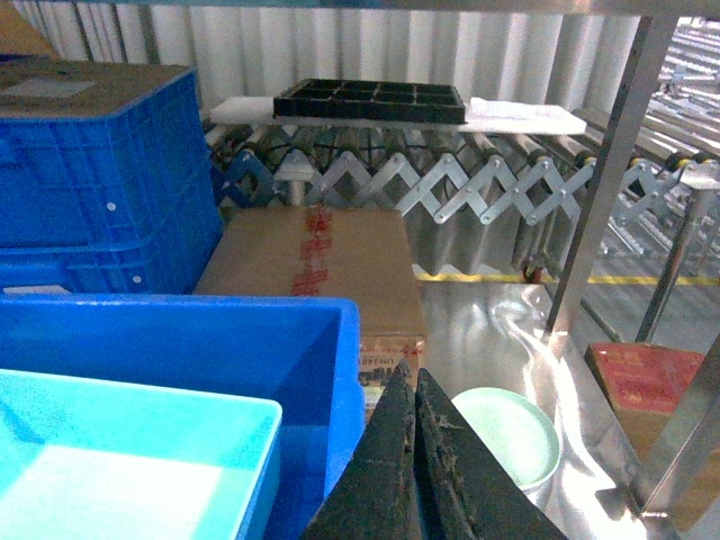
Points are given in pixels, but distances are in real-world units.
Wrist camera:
The distance from point (500, 136) to point (282, 203) is 0.553 metres.
Measured from the camera, point (281, 183) is 1.011 metres away.
Measured point to point, point (271, 33) and point (281, 183) are 0.699 metres apart.
The distance separating point (236, 194) and point (528, 467) is roughly 0.824 metres.
From where the picture was taken, point (271, 33) is about 1.413 metres away.
